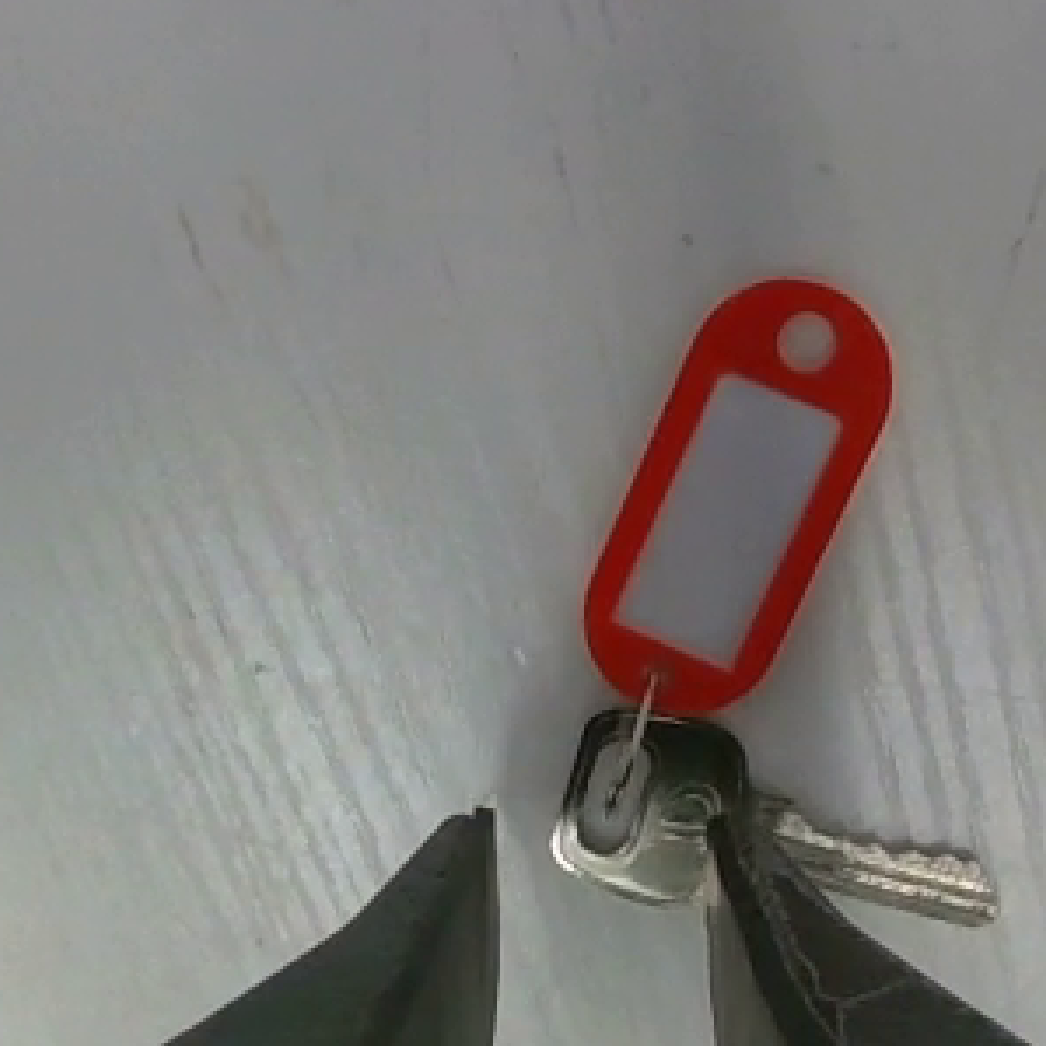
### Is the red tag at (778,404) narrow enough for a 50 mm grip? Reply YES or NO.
YES

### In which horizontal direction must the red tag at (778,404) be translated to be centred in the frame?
left

